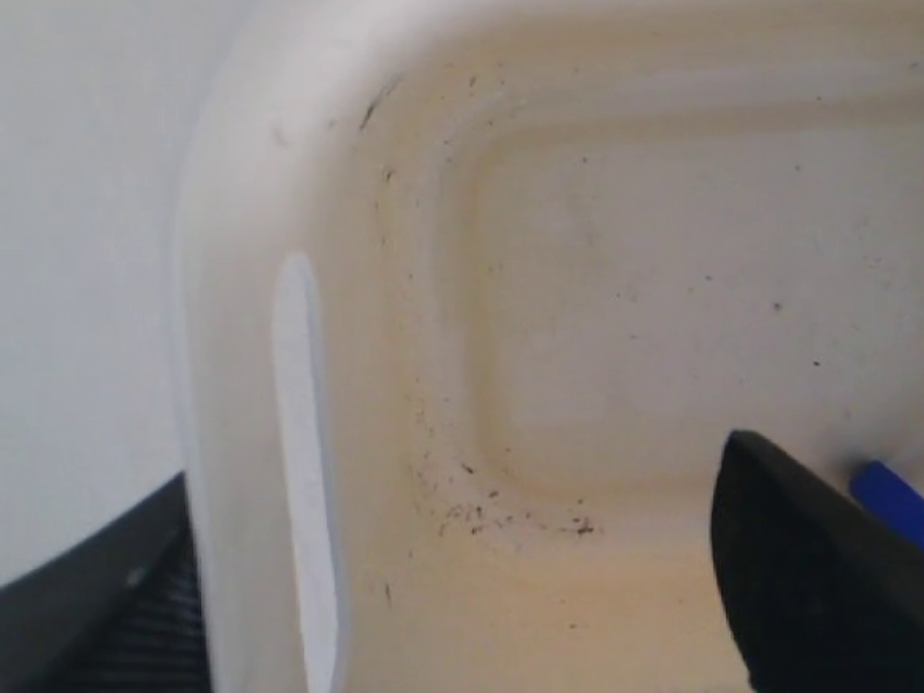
axial distance tip to the blue cap ... 8.4 centimetres
the blue cap left or right of hand ... right
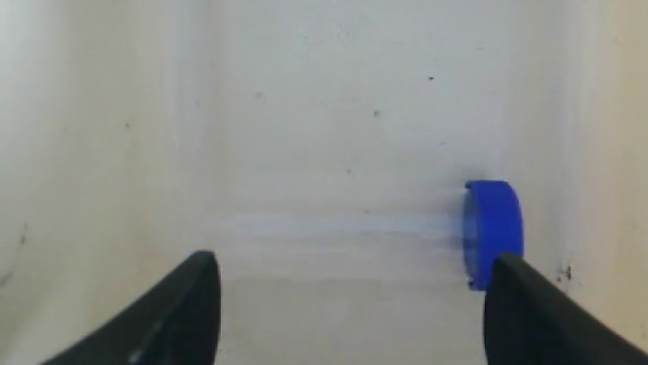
axial distance tip to the blue cap ... 4.6 centimetres
the blue cap left or right of hand ... right
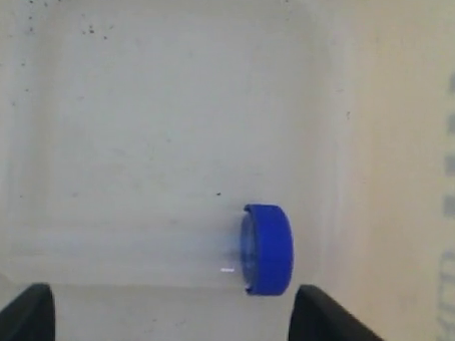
axial distance tip to the blue cap ... 6.3 centimetres
the blue cap left or right of hand ... right
